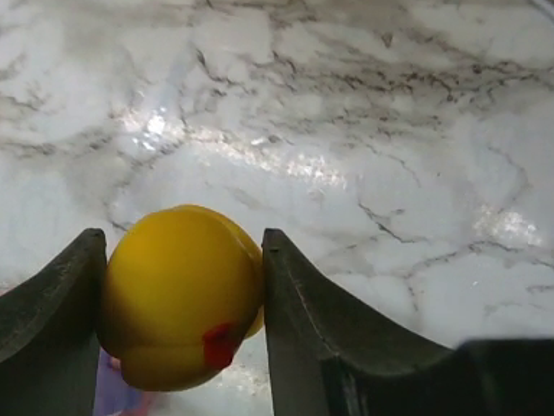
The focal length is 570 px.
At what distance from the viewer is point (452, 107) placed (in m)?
0.26

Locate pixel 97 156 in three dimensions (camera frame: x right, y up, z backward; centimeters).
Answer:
(-9.5, 2.7, -29.1)

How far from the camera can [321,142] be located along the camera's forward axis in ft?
0.88

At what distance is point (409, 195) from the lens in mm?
259

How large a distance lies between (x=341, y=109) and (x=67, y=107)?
5.82 inches

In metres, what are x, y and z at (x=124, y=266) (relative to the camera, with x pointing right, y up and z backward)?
(-0.034, -0.013, -0.124)

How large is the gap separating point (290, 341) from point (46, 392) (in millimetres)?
41

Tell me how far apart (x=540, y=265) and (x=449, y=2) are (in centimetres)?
12.2

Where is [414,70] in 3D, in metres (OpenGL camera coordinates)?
(0.062, 0.063, -0.264)

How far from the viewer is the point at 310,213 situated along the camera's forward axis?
10.50 inches

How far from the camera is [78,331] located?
0.11 metres

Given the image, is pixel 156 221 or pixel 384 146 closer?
pixel 156 221

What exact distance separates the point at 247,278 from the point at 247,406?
0.506ft

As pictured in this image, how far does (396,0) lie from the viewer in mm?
268

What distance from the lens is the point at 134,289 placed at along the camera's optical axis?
0.12 meters

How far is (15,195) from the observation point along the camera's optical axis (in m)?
0.30

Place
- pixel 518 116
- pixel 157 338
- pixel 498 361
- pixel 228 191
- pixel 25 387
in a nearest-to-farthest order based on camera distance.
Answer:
pixel 498 361
pixel 25 387
pixel 157 338
pixel 518 116
pixel 228 191

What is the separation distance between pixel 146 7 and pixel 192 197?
0.11m

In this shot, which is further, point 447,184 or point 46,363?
point 447,184

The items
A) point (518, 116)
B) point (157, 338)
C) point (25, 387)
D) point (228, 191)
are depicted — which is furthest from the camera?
point (228, 191)

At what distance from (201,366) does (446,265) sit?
159mm

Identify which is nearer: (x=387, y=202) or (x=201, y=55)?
(x=387, y=202)

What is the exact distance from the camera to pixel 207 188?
0.28 meters
